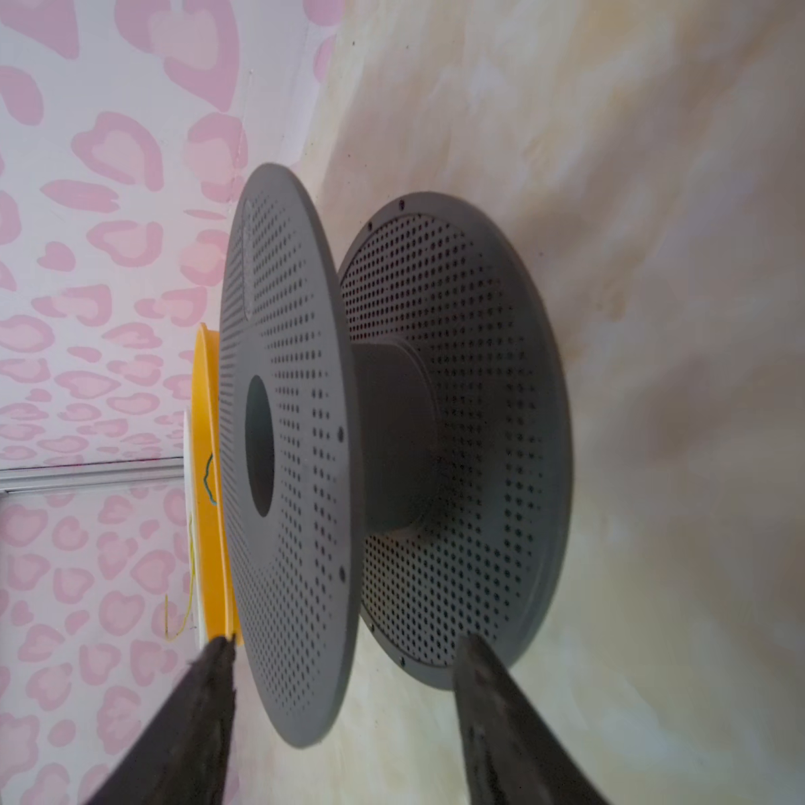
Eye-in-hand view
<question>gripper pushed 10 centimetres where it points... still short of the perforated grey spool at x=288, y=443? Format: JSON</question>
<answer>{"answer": false}</answer>
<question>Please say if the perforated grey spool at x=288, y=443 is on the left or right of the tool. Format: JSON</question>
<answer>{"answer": "left"}</answer>
